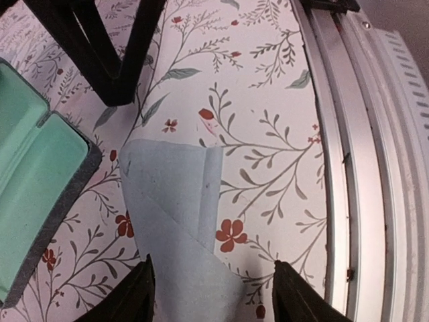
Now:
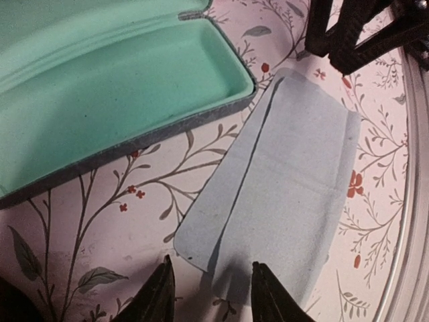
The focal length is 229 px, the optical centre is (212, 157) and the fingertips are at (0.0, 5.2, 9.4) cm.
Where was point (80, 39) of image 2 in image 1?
out of view
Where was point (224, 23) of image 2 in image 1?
[80, 124]
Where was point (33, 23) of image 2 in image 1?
out of view
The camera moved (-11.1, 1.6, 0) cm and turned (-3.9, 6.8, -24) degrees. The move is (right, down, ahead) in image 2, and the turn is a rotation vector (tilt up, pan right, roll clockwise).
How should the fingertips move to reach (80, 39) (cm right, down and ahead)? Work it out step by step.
In image 1: out of view, so can't triangulate
Depth by eye ~ 9.8 cm
Right of the camera ~ -7.2 cm
Down from the camera ~ -6.4 cm
From the fingertips = (right, down, depth) - fingertips = (-7.2, -6.4, 9.8) - (0.0, 5.2, 9.4) = (-7.2, -11.6, 0.4) cm
Would closing now pinch that exact spot? no
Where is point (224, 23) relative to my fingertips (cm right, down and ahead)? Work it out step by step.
In image 1: (80, 124)
Lens distortion: too large to triangulate
Depth by eye ~ 14.5 cm
Right of the camera ~ 0.9 cm
Down from the camera ~ -9.7 cm
From the fingertips = (right, down, depth) - fingertips = (0.9, -9.7, 14.5) - (0.0, 5.2, 9.4) = (0.9, -14.9, 5.1) cm
Would closing now pinch that exact spot? no
